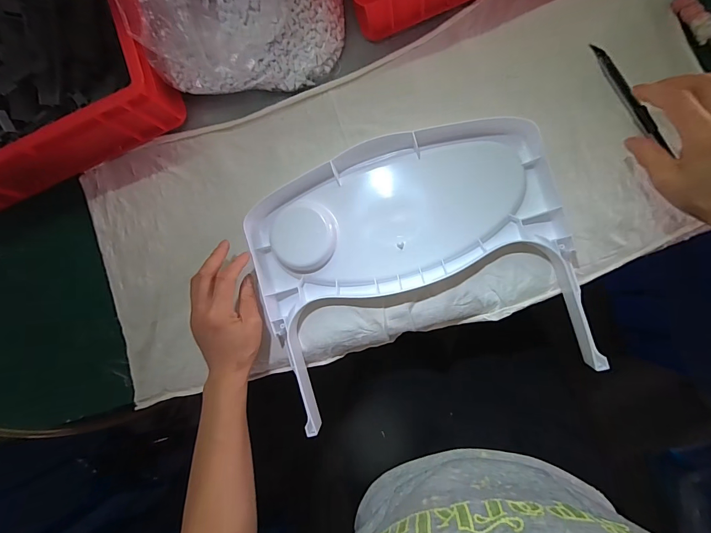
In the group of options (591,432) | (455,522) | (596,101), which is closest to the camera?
(455,522)

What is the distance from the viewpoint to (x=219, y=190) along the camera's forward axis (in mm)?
437

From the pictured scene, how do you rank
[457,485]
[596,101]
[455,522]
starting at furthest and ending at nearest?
[596,101]
[457,485]
[455,522]

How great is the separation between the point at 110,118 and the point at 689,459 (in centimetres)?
133.6

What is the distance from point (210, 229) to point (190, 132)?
5.12 inches

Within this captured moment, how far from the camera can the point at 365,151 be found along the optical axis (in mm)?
389

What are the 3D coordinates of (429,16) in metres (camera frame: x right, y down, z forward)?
(0.084, -0.283, 0.399)

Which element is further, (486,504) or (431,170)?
(431,170)

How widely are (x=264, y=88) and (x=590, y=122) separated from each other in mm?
366

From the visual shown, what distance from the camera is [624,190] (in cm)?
36.2

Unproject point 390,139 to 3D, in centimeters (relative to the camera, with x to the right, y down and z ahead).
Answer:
(3.8, -13.9, 38.4)

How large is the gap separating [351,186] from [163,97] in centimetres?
24.9

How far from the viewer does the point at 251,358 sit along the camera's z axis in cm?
36.9

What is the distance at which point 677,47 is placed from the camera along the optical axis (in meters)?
0.36

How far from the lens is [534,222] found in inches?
14.81

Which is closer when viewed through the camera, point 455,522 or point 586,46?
point 455,522

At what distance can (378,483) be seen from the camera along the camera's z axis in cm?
41.1

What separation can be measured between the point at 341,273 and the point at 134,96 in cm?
29.3

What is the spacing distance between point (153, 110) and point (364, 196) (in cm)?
26.4

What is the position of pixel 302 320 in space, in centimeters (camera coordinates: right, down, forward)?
(-6.2, 6.4, 41.7)

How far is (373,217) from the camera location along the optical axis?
15.62 inches

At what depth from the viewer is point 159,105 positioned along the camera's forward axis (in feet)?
1.33

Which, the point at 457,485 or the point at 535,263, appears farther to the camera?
the point at 535,263
